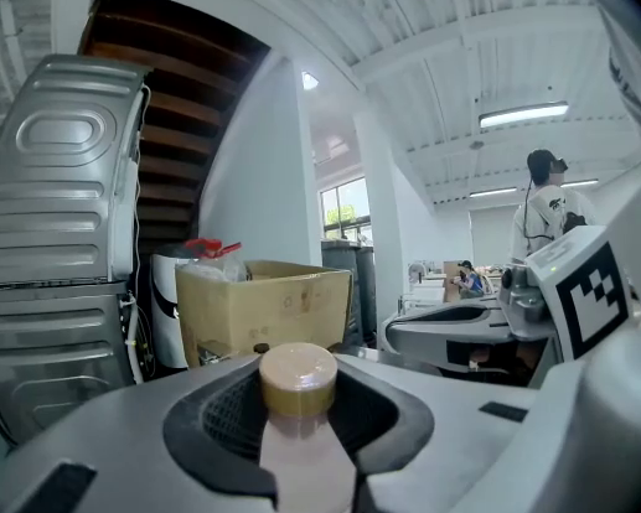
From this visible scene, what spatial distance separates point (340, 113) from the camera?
1.817 meters

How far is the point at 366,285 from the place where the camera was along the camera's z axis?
1734 millimetres

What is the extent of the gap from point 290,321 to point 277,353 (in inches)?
17.64

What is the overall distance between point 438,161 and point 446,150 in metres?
0.564

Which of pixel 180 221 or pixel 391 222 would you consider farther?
pixel 180 221

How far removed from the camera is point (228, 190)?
1429mm

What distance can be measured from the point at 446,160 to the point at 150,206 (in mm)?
4543

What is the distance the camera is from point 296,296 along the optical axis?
0.516m

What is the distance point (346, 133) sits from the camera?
2.248 metres

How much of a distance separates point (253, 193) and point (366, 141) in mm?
1195

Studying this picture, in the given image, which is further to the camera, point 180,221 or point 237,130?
point 180,221

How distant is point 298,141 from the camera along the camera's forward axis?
0.992 meters

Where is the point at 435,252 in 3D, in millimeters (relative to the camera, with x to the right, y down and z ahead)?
(3414, -147, 5210)

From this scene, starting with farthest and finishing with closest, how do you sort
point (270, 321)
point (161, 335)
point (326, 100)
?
point (326, 100) → point (161, 335) → point (270, 321)

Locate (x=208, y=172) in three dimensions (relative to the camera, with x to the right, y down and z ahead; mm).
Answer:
(-1065, -835, 1556)

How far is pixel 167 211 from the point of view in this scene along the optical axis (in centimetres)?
157.9

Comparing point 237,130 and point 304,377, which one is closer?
point 304,377

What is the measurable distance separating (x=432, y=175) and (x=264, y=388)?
183.13 inches

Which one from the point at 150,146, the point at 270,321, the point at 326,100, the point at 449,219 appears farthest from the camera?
the point at 449,219

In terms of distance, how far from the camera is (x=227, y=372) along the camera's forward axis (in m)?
0.061

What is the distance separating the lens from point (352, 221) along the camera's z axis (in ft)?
14.567

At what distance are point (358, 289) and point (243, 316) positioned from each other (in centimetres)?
129.5

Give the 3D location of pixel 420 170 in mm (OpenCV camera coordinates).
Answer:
(2034, -1722, 3435)
